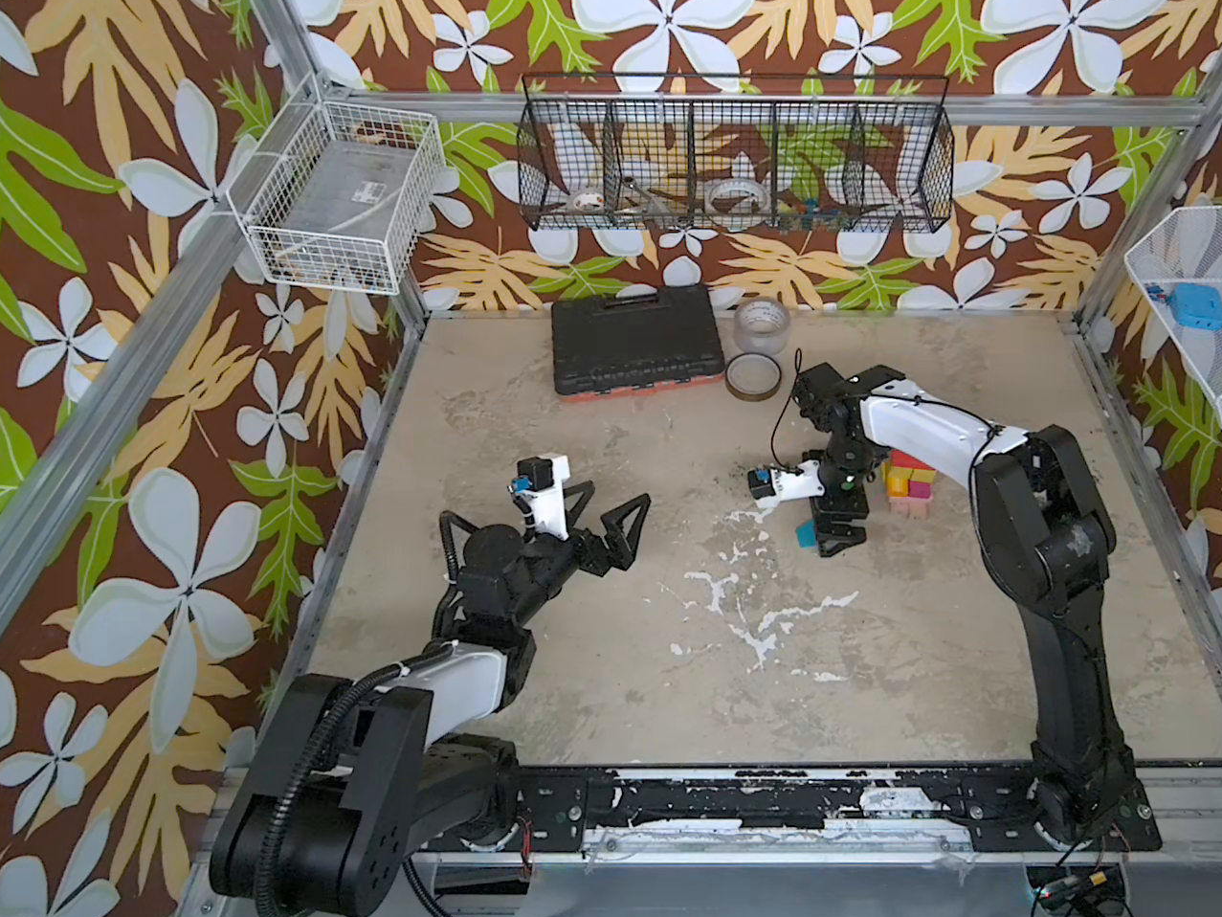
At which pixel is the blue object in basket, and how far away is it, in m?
(1194, 304), 0.871 m
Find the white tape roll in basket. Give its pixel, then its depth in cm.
(727, 194), 99.8 cm
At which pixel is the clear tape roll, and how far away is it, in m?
(762, 324), 1.213 m
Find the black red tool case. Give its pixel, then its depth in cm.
(640, 342), 114.6 cm
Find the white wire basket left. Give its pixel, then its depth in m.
(341, 197), 0.876 m
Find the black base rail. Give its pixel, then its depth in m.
(1005, 808), 0.756 m
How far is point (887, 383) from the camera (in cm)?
74.5
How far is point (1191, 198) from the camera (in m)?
1.01
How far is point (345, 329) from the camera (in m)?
1.05
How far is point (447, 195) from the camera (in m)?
1.07
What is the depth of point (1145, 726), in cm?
81.8
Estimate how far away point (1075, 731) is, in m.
0.63
